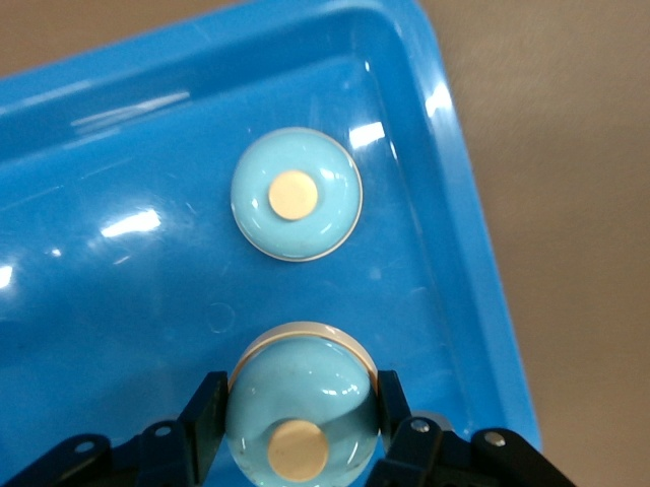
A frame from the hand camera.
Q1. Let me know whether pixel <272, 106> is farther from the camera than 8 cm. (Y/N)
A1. Y

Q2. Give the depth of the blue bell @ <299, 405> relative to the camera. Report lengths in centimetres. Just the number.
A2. 13.0

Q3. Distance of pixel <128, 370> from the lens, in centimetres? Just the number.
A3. 20.8

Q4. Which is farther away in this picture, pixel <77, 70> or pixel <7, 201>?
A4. pixel <7, 201>

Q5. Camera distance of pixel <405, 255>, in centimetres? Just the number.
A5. 20.4

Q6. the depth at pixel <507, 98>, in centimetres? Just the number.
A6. 19.8

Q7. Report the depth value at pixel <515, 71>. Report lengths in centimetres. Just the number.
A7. 19.7

